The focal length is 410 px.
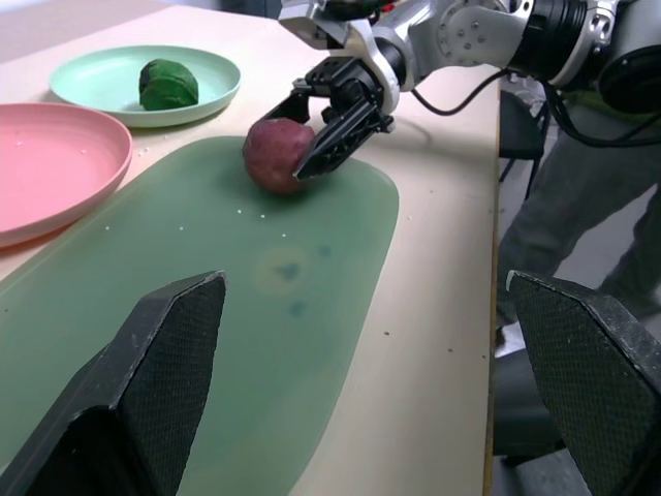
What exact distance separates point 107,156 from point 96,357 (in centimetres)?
32.4

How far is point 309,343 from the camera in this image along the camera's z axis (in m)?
0.225

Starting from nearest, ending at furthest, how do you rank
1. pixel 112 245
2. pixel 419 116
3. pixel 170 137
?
pixel 112 245
pixel 170 137
pixel 419 116

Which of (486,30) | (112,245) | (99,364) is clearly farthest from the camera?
(486,30)

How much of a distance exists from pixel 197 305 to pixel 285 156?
0.749 ft

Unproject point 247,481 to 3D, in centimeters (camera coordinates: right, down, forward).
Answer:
(-3.5, 9.8, 17.1)

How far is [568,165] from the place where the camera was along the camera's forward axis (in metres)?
0.856

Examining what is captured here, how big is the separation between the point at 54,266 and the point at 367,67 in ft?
0.851

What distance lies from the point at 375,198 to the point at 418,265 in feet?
0.245

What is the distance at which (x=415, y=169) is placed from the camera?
1.211ft

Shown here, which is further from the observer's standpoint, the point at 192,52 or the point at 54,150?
the point at 192,52

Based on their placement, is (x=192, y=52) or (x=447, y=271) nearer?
(x=447, y=271)

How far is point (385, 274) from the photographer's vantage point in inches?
10.64

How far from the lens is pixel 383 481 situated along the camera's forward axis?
177mm

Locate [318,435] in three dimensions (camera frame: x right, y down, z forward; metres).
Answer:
(-0.006, 0.086, 0.189)

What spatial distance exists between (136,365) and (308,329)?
0.175 metres

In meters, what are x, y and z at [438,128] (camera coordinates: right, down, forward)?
(0.115, -0.131, 0.437)

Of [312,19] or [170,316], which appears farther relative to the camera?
[312,19]

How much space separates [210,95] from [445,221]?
0.987ft

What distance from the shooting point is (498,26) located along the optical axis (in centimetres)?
31.1

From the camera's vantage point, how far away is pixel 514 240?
1.016 metres

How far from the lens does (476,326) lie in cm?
24.6

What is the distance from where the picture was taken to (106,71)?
465 mm
